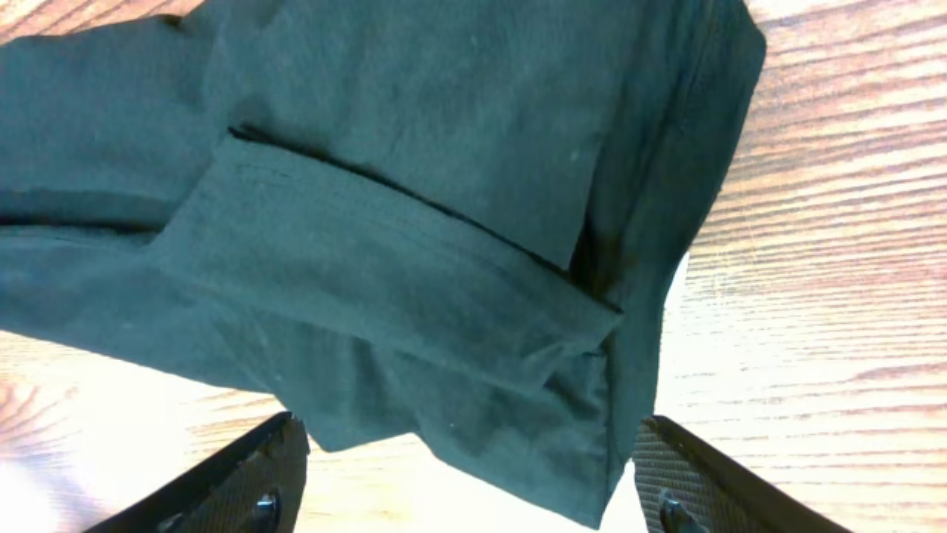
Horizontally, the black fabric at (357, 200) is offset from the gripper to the left.
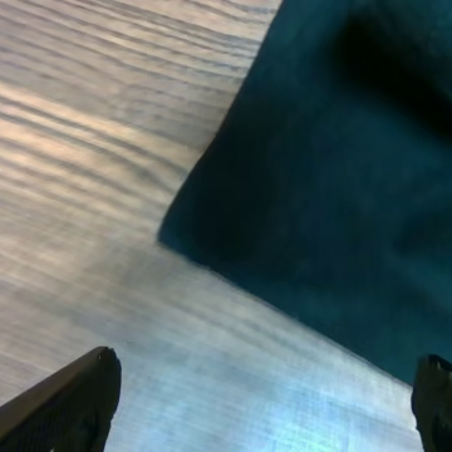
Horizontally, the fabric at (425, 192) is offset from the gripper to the right.
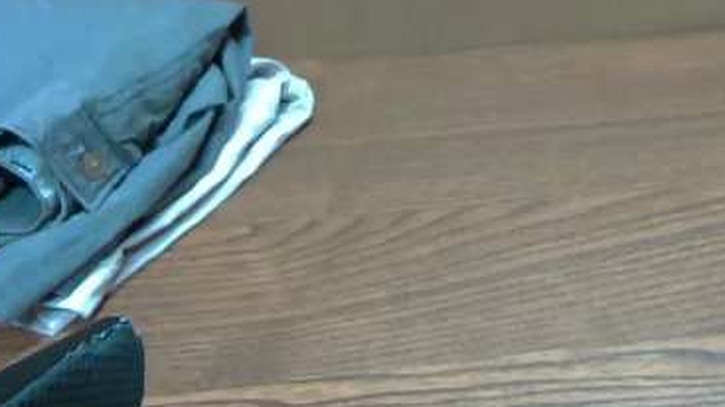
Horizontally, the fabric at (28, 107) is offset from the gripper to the left.
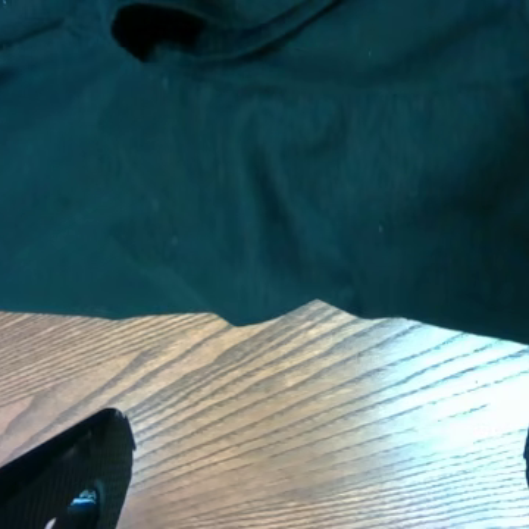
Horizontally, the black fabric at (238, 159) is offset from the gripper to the left.
